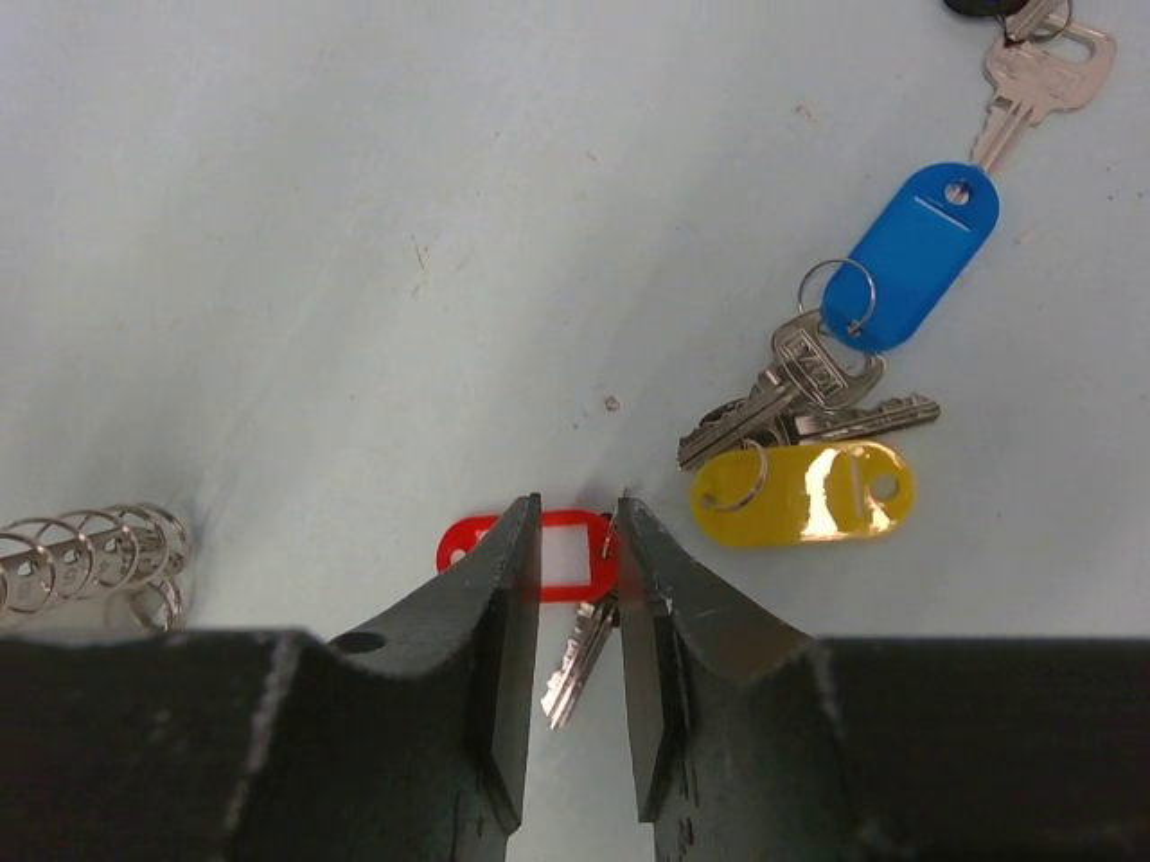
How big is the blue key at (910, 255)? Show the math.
Actual span ≈ 4.9 cm
Opposite edges: (843, 341), (979, 169)
Apparent span = √((979 − 843)² + (341 − 169)²) = 219 px
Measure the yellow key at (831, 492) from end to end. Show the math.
Actual span ≈ 4.8 cm
Opposite edges: (690, 500), (913, 488)
Apparent span = √((913 − 690)² + (500 − 488)²) = 223 px
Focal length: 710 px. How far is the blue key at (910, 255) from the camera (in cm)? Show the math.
Distance from the camera = focal length × actual span / apparent span = 710 × 4.9 / 219 = 15.9 cm
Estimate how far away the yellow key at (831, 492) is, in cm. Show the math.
Distance from the camera = focal length × actual span / apparent span = 710 × 4.8 / 223 = 15.3 cm
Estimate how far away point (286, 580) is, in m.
0.192
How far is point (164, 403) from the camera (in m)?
0.211
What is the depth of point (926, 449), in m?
0.155
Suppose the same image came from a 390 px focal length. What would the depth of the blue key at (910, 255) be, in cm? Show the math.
Distance from the camera = focal length × actual span / apparent span = 390 × 4.9 / 219 = 8.7 cm
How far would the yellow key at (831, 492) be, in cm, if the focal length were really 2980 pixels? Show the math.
Distance from the camera = focal length × actual span / apparent span = 2980 × 4.8 / 223 = 64.1 cm
